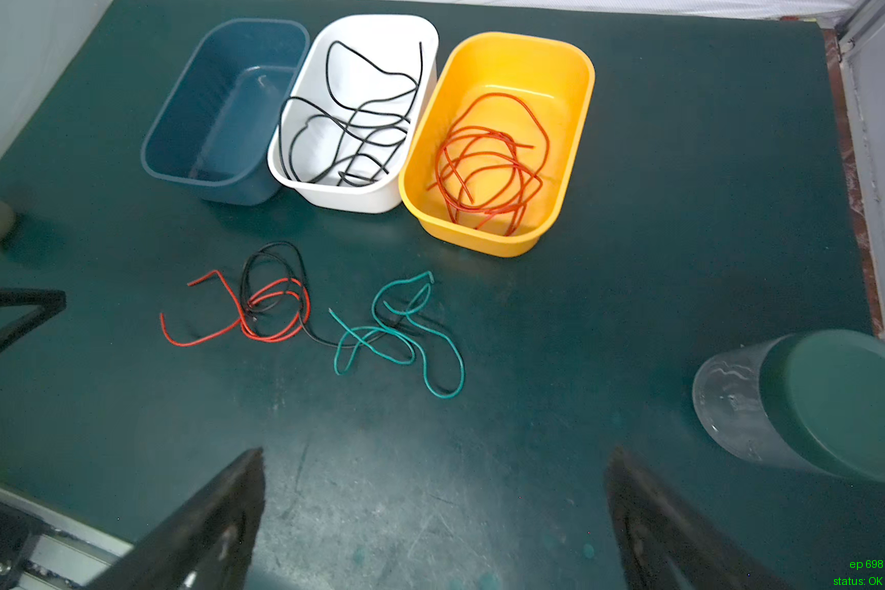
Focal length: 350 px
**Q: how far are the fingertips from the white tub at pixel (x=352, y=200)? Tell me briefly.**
0.33 meters away.

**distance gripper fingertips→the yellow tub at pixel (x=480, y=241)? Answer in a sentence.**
The gap is 0.26 meters.

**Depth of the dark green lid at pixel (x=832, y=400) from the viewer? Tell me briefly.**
About 0.20 meters from the camera.

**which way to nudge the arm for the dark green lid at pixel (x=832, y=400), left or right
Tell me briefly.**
Confirmed: right.

